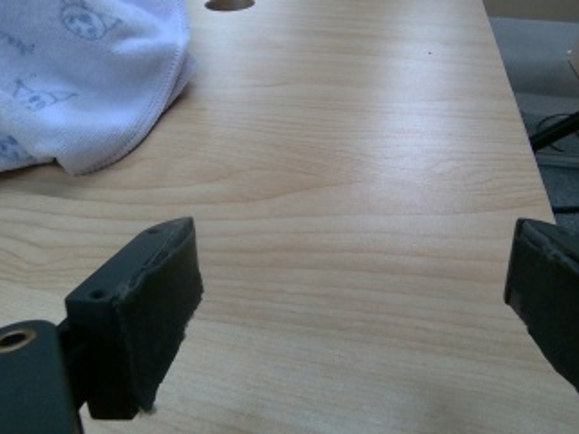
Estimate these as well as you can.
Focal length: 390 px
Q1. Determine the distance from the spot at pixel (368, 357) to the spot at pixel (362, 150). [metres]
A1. 0.117 m

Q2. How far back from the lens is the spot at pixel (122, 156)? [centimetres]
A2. 21.5 cm

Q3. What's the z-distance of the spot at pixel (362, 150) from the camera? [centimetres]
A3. 20.9 cm

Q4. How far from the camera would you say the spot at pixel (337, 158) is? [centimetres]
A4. 20.6 cm

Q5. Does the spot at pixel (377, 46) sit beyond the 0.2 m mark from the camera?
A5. Yes

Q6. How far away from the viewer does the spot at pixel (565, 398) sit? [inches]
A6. 4.4 in

